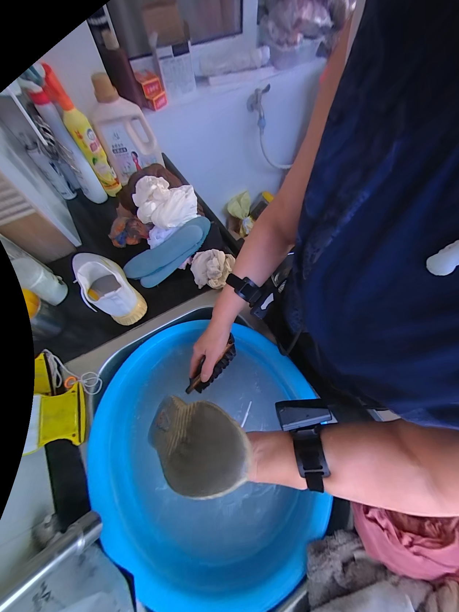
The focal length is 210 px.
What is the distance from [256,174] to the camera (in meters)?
1.25

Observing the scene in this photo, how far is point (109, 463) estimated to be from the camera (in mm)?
405

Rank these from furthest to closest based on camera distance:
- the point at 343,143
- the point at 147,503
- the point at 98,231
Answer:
1. the point at 98,231
2. the point at 147,503
3. the point at 343,143

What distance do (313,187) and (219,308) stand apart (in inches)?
9.57

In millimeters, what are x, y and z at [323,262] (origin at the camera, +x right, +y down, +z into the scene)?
(95, -44, 210)

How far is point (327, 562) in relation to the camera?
0.30 m

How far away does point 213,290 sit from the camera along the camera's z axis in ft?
1.79

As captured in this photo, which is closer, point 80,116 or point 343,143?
point 343,143

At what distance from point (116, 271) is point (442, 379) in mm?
566

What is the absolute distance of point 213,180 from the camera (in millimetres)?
1311

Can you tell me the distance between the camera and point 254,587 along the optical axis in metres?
0.33

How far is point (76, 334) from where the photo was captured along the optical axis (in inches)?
21.53

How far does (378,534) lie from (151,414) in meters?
0.44

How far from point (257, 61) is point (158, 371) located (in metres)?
1.12

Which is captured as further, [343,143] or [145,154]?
[145,154]

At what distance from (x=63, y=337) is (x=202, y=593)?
0.55 meters

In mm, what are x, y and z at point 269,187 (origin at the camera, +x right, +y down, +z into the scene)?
(256, -768, 1349)

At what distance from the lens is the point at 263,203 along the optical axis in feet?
3.79

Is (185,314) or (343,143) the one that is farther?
(185,314)

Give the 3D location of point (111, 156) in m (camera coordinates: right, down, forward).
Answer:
(-0.358, -0.452, 0.631)

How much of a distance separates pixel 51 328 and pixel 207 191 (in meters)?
1.24

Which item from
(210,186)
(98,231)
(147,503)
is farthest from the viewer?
(210,186)

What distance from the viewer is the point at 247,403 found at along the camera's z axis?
483 millimetres
